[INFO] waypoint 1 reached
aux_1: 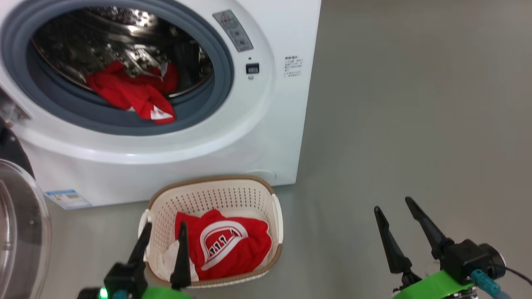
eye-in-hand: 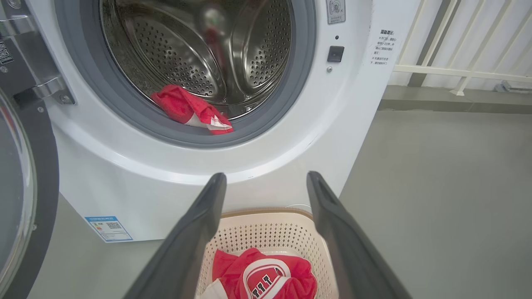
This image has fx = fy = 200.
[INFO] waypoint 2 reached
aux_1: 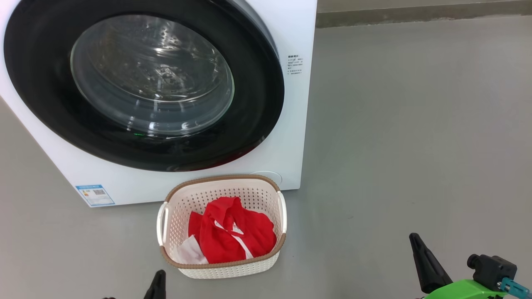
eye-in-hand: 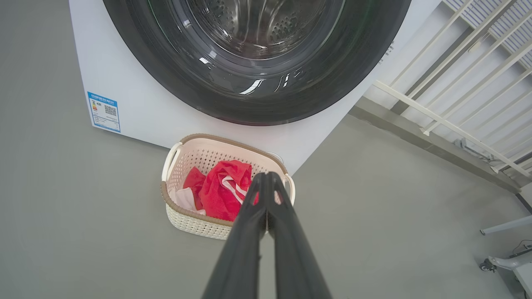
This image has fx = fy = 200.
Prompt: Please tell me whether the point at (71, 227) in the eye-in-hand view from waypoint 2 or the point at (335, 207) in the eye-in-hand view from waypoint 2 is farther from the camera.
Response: That would be the point at (335, 207) in the eye-in-hand view from waypoint 2.

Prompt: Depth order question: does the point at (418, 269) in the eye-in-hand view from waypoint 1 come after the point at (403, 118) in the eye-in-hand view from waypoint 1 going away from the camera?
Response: no

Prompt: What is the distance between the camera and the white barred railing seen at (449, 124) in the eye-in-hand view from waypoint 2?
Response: About 1.666m from the camera.

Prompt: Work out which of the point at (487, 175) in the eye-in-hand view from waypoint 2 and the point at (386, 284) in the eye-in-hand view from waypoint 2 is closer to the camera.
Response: Looks like the point at (386, 284) in the eye-in-hand view from waypoint 2.

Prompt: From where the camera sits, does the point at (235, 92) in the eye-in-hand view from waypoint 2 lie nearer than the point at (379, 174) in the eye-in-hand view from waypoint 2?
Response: yes

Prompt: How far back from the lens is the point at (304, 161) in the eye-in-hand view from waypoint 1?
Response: 0.417m from the camera.

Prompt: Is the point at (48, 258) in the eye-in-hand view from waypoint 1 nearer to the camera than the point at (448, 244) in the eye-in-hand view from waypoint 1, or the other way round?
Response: That would be the point at (48, 258) in the eye-in-hand view from waypoint 1.

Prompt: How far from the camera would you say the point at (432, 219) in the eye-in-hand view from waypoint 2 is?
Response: Looks like 1.037m.

